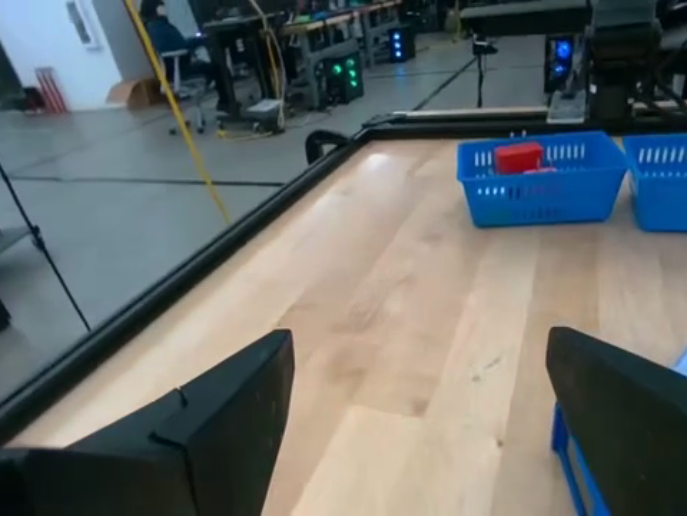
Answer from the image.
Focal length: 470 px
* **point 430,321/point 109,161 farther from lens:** Point 109,161
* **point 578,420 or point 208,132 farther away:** Point 208,132
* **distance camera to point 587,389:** 0.09 m
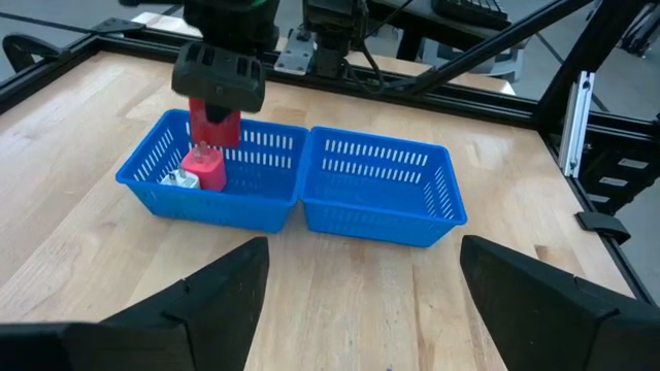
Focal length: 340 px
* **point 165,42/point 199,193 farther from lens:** Point 165,42
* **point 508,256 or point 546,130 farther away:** Point 546,130
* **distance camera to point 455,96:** 0.55 m
